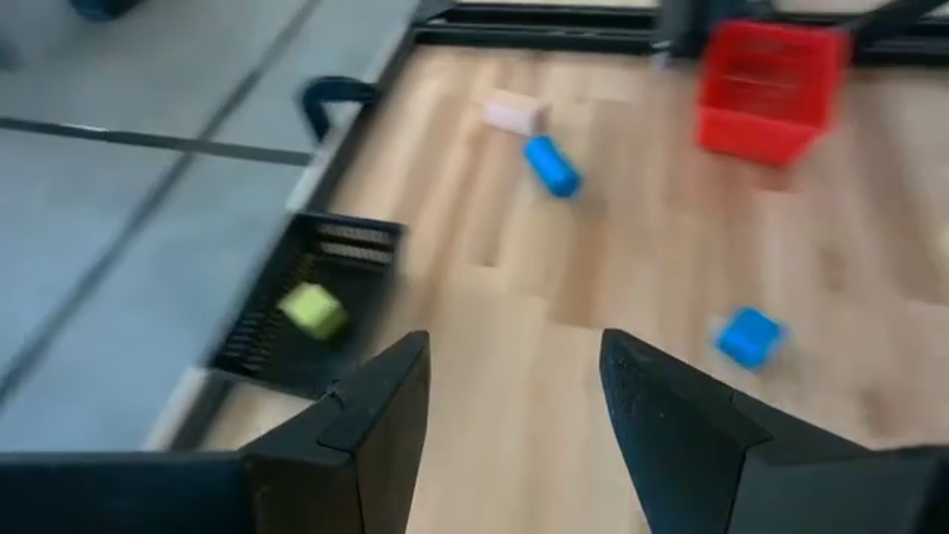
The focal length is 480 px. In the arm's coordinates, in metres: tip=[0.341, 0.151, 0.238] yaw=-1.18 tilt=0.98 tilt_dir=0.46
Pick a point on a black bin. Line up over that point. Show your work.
Black bin: pixel (337, 251)
Spot straight below the gripper: (536, 525)
Error right in the picture ~ -0.167 m
Error up in the picture ~ 0.228 m
Picture right, in the arm's axes = (cos(yaw), sin(yaw)) = (cos(-1.18), sin(-1.18)) = (0.381, -0.925)
Picture up, in the arm's axes = (-sin(yaw), cos(yaw)) = (0.925, 0.381)
Move = error right * picture right + error up * picture up = -0.167 * (0.381, -0.925) + 0.228 * (0.925, 0.381) = (0.147, 0.241) m
New position = tip + move = (0.341, 0.151) + (0.147, 0.241) = (0.488, 0.392) m
Distance to move = sqrt(0.147**2 + 0.241**2) = 0.282 m
Already lined up (within 0.02 m)? 0.282 >= 0.02, so no
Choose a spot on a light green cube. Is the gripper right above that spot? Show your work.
Light green cube: pixel (312, 306)
Spot straight below the gripper: (536, 525)
Error right in the picture ~ -0.171 m
Error up in the picture ~ 0.159 m
Picture right, in the arm's axes = (cos(yaw), sin(yaw)) = (cos(-1.18), sin(-1.18)) = (0.381, -0.925)
Picture up, in the arm's axes = (-sin(yaw), cos(yaw)) = (0.925, 0.381)
Move = error right * picture right + error up * picture up = -0.171 * (0.381, -0.925) + 0.159 * (0.925, 0.381) = (0.082, 0.219) m
New position = tip + move = (0.341, 0.151) + (0.082, 0.219) = (0.423, 0.370) m
Distance to move = sqrt(0.082**2 + 0.219**2) = 0.234 m
Lined up (within 0.02 m)? 0.234 >= 0.02, so no
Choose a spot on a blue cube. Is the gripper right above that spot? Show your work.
Blue cube: pixel (752, 334)
Spot straight below the gripper: (536, 525)
Error right in the picture ~ 0.162 m
Error up in the picture ~ 0.114 m
Picture right, in the arm's axes = (cos(yaw), sin(yaw)) = (cos(-1.18), sin(-1.18)) = (0.381, -0.925)
Picture up, in the arm's axes = (-sin(yaw), cos(yaw)) = (0.925, 0.381)
Move = error right * picture right + error up * picture up = 0.162 * (0.381, -0.925) + 0.114 * (0.925, 0.381) = (0.167, -0.106) m
New position = tip + move = (0.341, 0.151) + (0.167, -0.106) = (0.508, 0.045) m
Distance to move = sqrt(0.167**2 + (-0.106)**2) = 0.198 m
Lined up (within 0.02 m)? 0.198 >= 0.02, so no
